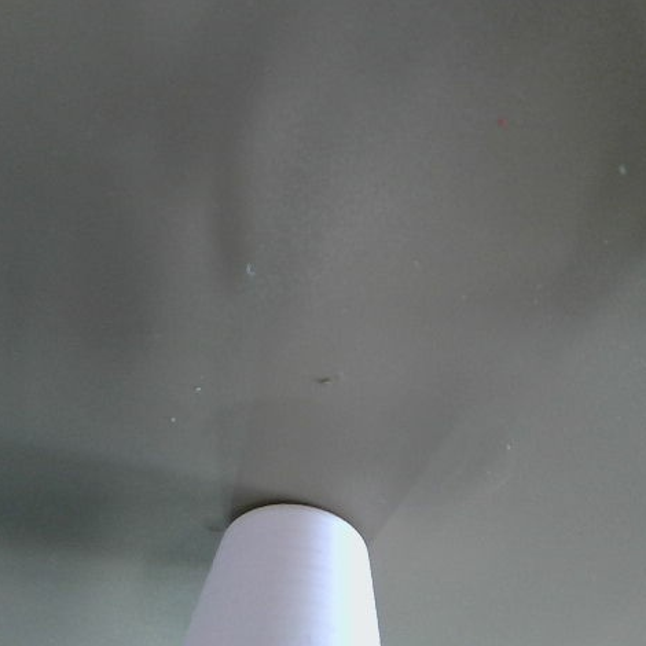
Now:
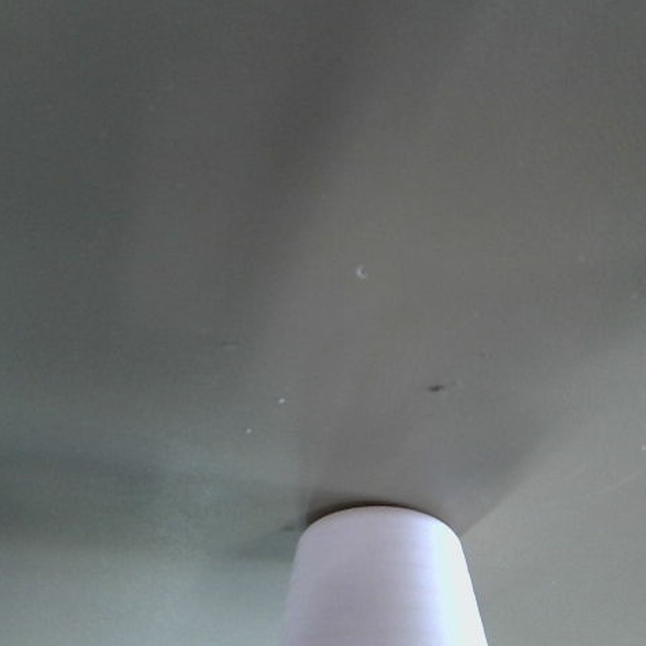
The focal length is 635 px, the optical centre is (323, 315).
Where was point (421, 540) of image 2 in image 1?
[323, 537]
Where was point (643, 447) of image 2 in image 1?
[509, 446]
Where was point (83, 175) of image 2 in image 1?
[36, 184]
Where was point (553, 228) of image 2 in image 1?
[389, 237]
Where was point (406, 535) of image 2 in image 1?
[310, 532]
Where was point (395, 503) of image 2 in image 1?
[305, 502]
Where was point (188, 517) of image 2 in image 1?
[126, 513]
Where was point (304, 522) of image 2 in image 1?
[227, 521]
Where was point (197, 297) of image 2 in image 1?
[124, 289]
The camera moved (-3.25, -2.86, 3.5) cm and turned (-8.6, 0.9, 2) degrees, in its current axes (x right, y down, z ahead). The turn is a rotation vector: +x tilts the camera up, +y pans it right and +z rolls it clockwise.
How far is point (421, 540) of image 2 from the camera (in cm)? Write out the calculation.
In image 1: (323, 537)
Lens distortion: small
Corrected for the turn = (323, 537) rotated by (8.6, -0.9, -2) degrees = (319, 435)
Parallax in y = 435 - 540 = -105 px
Pixels from centre = 435 - 315 = 120 px
Depth = (focal length * move down - pixels from centre * move ahead) / parallax = (635 * (-2.86) - 120 * 3.5) / (-105) = (-1816.1 - 420) / (-105) = -2236.1 / (-105) = 21.3 cm
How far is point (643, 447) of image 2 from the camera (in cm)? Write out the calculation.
In image 1: (509, 446)
Lens distortion: small
Corrected for the turn = (509, 446) rotated by (8.6, -0.9, -2) degrees = (498, 342)
Parallax in x = 498 - 643 = -145 px
Pixels from centre = 498 - 323 = 175 px
Depth = (focal length * move right - pixels from centre * move ahead) / parallax = (635 * (-3.25) - 175 * 3.5) / (-145) = (-2063.75 - 612.5) / (-145) = -2676.25 / (-145) = 18.5 cm
